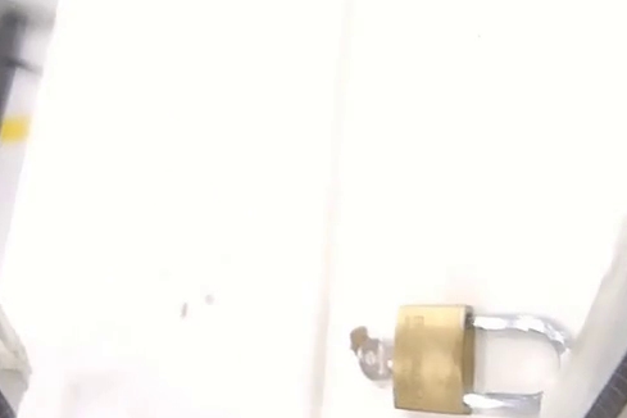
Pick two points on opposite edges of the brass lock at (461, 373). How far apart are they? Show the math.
Real span ≈ 4.4 cm
Edge pixels: (461, 305), (461, 414)
Span in the image = 414 − 305 = 109 px
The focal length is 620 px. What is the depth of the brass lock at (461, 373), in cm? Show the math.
Distance = focal length × real span ÷ span in the image = 620 × 4.4 ÷ 109 = 25.0 cm
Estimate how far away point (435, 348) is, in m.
0.254
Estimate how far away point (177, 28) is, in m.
0.459
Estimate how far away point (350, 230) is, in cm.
31.3
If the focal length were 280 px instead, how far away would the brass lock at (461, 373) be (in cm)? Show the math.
Distance = focal length × real span ÷ span in the image = 280 × 4.4 ÷ 109 = 11.3 cm
